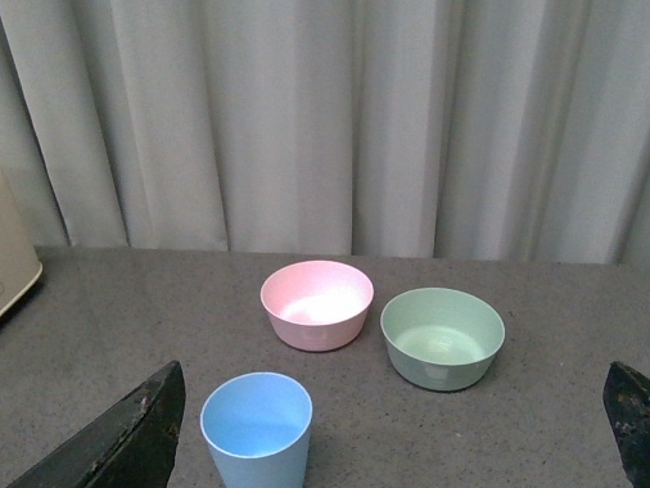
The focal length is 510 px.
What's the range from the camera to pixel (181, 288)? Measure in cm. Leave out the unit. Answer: 63.8
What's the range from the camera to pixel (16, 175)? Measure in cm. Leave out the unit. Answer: 67.2
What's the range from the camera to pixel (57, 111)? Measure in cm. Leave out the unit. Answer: 60.7
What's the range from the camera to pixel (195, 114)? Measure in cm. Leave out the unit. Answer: 61.5
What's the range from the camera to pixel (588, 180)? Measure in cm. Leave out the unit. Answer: 64.7
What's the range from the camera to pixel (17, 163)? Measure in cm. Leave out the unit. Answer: 66.4
